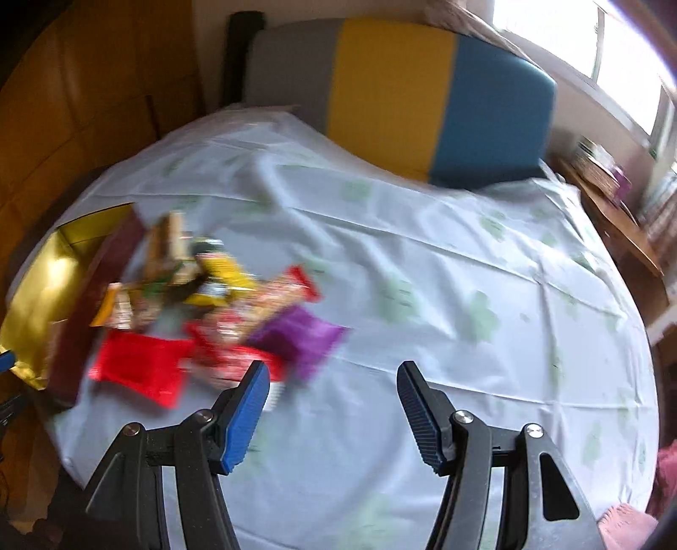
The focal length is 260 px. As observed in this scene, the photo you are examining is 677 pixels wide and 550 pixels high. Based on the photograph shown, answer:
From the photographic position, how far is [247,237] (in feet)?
0.961

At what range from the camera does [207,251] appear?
23.4 cm

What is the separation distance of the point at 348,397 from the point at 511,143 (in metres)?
0.894

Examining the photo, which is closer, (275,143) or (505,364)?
(505,364)

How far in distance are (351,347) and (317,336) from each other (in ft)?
0.133

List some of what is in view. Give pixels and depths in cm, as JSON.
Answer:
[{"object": "yellow pack", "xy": [222, 275], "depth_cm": 21.9}, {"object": "red wrapper", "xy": [140, 368], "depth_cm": 17.7}, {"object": "purple pack", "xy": [301, 339], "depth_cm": 19.4}]

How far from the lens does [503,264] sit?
29.1 cm

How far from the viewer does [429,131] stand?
2.207 ft

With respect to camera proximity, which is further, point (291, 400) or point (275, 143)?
point (275, 143)

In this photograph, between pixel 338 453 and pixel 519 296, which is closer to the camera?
pixel 338 453

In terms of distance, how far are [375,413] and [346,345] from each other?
0.215 feet

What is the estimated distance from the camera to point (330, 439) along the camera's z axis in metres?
0.178

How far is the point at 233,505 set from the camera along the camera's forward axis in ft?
0.453

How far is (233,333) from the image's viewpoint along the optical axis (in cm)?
18.9

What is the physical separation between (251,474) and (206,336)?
11.3cm

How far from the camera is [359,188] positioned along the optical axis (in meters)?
0.360

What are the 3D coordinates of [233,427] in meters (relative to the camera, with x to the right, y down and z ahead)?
(-0.031, 0.041, 0.069)

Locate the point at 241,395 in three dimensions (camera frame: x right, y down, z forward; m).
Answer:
(-0.032, 0.036, 0.085)
